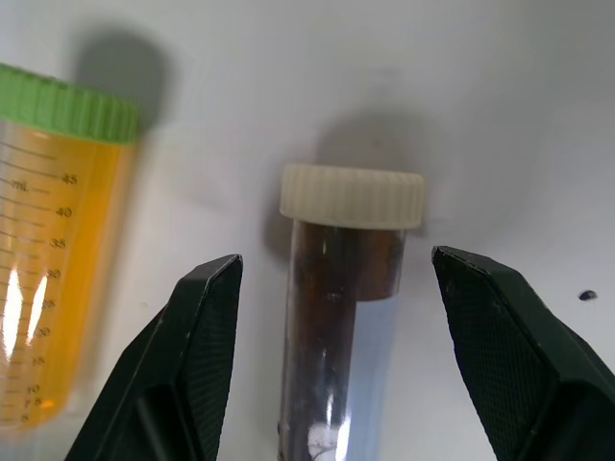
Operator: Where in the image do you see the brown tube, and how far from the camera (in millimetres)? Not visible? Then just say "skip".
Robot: (341, 317), 94 mm
